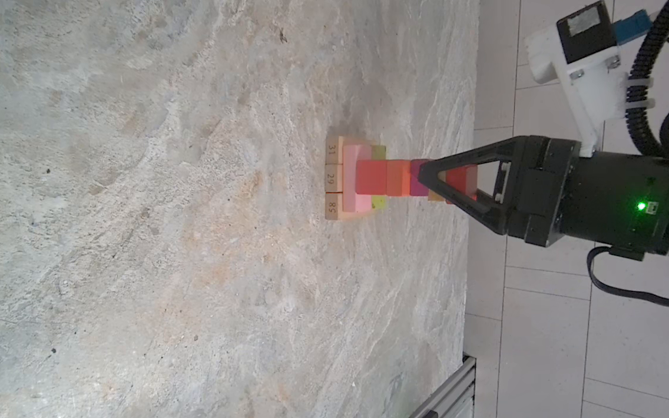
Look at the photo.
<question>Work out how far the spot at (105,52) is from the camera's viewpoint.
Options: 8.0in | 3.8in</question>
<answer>8.0in</answer>
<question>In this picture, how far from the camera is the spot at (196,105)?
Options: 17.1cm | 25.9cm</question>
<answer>25.9cm</answer>
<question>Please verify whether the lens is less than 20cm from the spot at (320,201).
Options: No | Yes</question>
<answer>No</answer>
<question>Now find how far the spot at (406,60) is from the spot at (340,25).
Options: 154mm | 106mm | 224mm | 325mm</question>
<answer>154mm</answer>
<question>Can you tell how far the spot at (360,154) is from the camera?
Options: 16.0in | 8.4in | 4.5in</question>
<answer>16.0in</answer>
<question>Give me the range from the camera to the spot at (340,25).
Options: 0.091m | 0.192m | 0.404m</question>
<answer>0.404m</answer>
